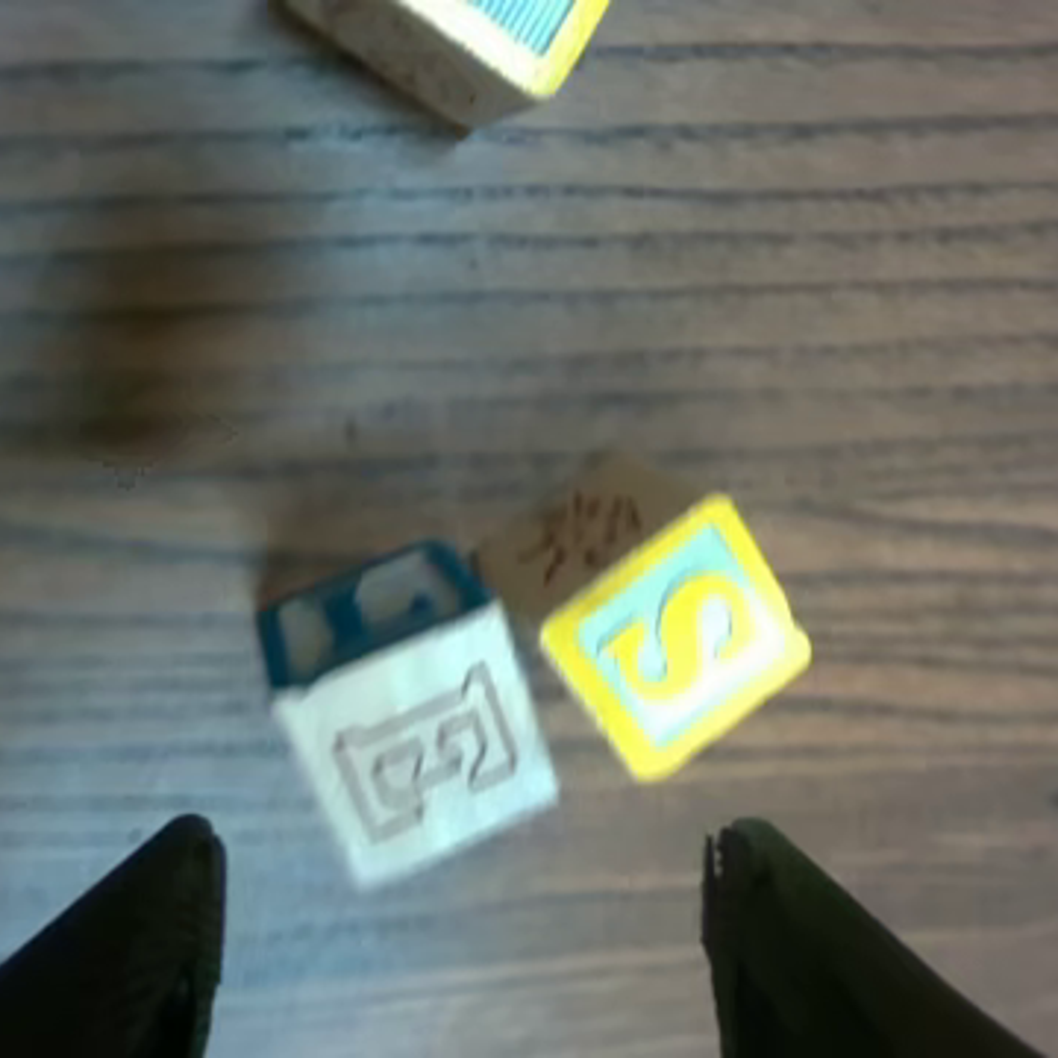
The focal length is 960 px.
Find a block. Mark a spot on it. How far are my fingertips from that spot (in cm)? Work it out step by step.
Where the fingertips would meet: pixel (449, 869), depth ≈ 9.5 cm
Block: pixel (627, 571), depth ≈ 11.8 cm
Ahead = object depth − fingertip depth = 11.8 − 9.5 = 2.3 cm
Right of the fingertips ≈ 2.2 cm
Down from the fingertips ≈ -2.9 cm
Distance = √(ahead² + right² + down²) = √(2.3² + 2.2² + (-2.9)²) = 4.3 cm
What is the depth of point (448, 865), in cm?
16.1
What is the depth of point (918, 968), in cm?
6.5
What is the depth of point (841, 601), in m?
0.164
